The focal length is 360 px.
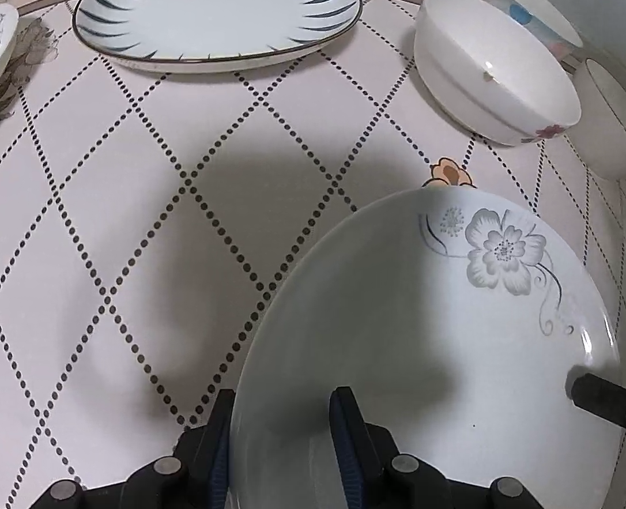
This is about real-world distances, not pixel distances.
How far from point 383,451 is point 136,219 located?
5.36 inches

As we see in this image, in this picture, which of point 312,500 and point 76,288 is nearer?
point 312,500

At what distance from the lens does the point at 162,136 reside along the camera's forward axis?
0.161 metres

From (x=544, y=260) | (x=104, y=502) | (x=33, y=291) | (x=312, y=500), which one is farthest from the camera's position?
(x=544, y=260)

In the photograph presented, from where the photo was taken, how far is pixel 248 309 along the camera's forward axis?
144 millimetres

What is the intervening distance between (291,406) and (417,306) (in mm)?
66

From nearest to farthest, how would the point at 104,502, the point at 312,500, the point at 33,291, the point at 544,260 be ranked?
the point at 104,502 → the point at 312,500 → the point at 33,291 → the point at 544,260

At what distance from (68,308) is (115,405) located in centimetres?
4.8

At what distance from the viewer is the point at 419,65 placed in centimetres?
18.3

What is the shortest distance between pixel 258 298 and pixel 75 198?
104 mm

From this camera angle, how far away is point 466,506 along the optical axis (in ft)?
0.200

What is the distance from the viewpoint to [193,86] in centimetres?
17.5

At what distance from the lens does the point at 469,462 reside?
0.130 metres

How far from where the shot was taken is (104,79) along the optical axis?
167 mm

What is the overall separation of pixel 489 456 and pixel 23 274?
23.9cm

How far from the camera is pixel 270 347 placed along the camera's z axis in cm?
10.2

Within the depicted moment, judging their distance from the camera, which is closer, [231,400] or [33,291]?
[231,400]

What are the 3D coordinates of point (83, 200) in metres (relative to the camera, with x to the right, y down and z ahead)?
(-0.109, -0.030, 0.144)

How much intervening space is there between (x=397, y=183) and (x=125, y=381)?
0.159 m

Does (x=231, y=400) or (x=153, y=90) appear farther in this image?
(x=153, y=90)

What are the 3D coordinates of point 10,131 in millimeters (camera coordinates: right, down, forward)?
(-178, -84, 147)

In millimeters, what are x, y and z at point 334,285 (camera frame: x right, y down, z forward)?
(7, 10, 118)

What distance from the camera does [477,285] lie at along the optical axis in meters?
0.148
